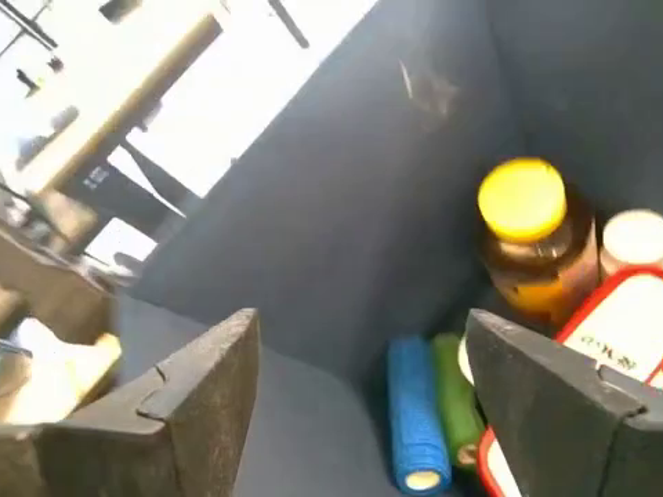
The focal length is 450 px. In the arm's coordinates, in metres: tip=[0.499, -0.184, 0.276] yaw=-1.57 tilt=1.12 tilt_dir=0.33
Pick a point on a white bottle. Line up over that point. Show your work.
White bottle: pixel (638, 242)
Going straight down, the gripper lands at: (548, 468)
Gap right in the picture ≈ 0.086 m
Gap up in the picture ≈ 0.119 m
Picture right, in the arm's axes = (cos(yaw), sin(yaw)) = (cos(-1.57), sin(-1.57)) = (0.001, -1.000)
Picture up, in the arm's axes = (-sin(yaw), cos(yaw)) = (1.000, 0.001)
Move = gap right × picture right + gap up × picture up = 0.086 × (0.001, -1.000) + 0.119 × (1.000, 0.001) = (0.119, -0.086) m
Target = tip + move = (0.499, -0.184) + (0.119, -0.086) = (0.618, -0.270) m
Distance to move = √(0.119² + (-0.086)²) = 0.147 m
Already lined up (within 0.02 m)? 0.147 ≥ 0.02, so no
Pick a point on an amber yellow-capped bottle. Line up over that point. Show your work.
Amber yellow-capped bottle: pixel (533, 227)
Going straight down, the gripper lands at: (548, 468)
Gap right in the picture ≈ 0.036 m (as if seen from straight overhead; perspective puts the point's pixel left of the landing spot)
Gap up in the picture ≈ 0.112 m
Picture right, in the arm's axes = (cos(yaw), sin(yaw)) = (cos(-1.57), sin(-1.57)) = (0.001, -1.000)
Picture up, in the arm's axes = (-sin(yaw), cos(yaw)) = (1.000, 0.001)
Move = gap right × picture right + gap up × picture up = 0.036 × (0.001, -1.000) + 0.112 × (1.000, 0.001) = (0.112, -0.036) m
Target = tip + move = (0.499, -0.184) + (0.112, -0.036) = (0.611, -0.220) m
Distance to move = √(0.112² + (-0.036)²) = 0.118 m
Already lined up (within 0.02 m)? 0.118 ≥ 0.02, so no
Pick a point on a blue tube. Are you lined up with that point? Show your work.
Blue tube: pixel (413, 413)
Going straight down, the gripper lands at: (548, 468)
Gap right in the picture ≈ -0.069 m
Gap up in the picture ≈ 0.039 m
Picture right, in the arm's axes = (cos(yaw), sin(yaw)) = (cos(-1.57), sin(-1.57)) = (0.001, -1.000)
Picture up, in the arm's axes = (-sin(yaw), cos(yaw)) = (1.000, 0.001)
Move = gap right × picture right + gap up × picture up = -0.069 × (0.001, -1.000) + 0.039 × (1.000, 0.001) = (0.039, 0.069) m
Target = tip + move = (0.499, -0.184) + (0.039, 0.069) = (0.538, -0.115) m
Distance to move = √(0.039² + 0.069²) = 0.079 m
Lined up (within 0.02 m)? 0.079 ≥ 0.02, so no
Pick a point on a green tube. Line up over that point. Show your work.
Green tube: pixel (453, 401)
Going straight down, the gripper lands at: (548, 468)
Gap right in the picture ≈ -0.050 m
Gap up in the picture ≈ 0.051 m
Picture right, in the arm's axes = (cos(yaw), sin(yaw)) = (cos(-1.57), sin(-1.57)) = (0.001, -1.000)
Picture up, in the arm's axes = (-sin(yaw), cos(yaw)) = (1.000, 0.001)
Move = gap right × picture right + gap up × picture up = -0.050 × (0.001, -1.000) + 0.051 × (1.000, 0.001) = (0.051, 0.050) m
Target = tip + move = (0.499, -0.184) + (0.051, 0.050) = (0.550, -0.134) m
Distance to move = √(0.051² + 0.050²) = 0.071 m
Already lined up (within 0.02 m)? 0.071 ≥ 0.02, so no
